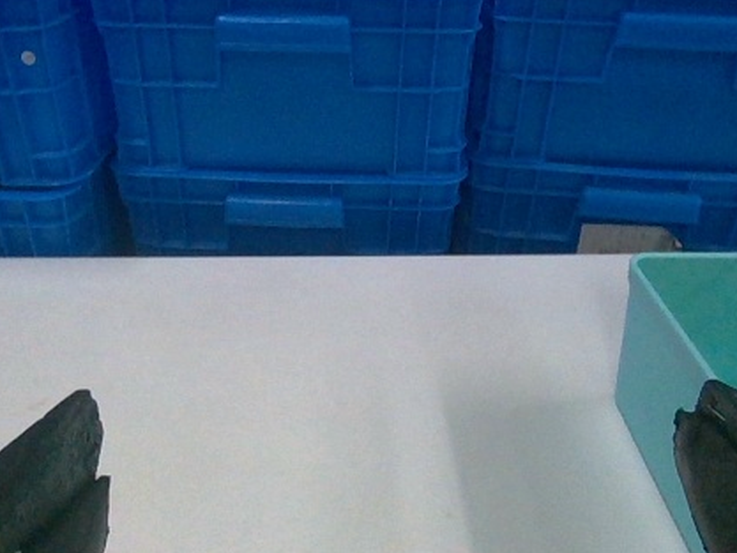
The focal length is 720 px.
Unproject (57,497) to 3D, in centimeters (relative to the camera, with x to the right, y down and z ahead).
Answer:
(-3.8, 2.7, 8.8)

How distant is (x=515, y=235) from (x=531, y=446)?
30.2cm

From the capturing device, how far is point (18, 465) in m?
0.083

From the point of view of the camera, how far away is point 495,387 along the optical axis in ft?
1.555

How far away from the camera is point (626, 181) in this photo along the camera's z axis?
25.69 inches

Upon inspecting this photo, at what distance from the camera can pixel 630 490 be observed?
407 millimetres

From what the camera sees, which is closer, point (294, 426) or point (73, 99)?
point (294, 426)

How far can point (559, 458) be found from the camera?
42.4 cm

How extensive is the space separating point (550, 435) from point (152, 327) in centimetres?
28.2

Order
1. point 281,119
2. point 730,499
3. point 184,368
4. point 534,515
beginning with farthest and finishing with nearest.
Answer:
point 281,119, point 184,368, point 534,515, point 730,499

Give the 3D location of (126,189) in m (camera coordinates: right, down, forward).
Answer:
(-0.215, -0.077, 0.624)

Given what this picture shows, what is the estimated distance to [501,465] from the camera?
1.376 ft

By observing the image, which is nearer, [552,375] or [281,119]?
[552,375]

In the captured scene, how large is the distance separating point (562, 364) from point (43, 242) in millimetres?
427

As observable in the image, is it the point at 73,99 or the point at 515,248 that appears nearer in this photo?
the point at 73,99

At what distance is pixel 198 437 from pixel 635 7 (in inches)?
18.37

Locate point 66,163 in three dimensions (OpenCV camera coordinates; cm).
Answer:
(-24.5, -9.2, 56.5)

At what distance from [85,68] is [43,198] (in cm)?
11.2

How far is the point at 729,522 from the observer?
95mm

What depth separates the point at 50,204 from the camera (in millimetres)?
572

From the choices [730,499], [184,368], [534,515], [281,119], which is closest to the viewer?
[730,499]

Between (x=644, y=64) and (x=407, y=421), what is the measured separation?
1.215ft

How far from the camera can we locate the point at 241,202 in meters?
0.617
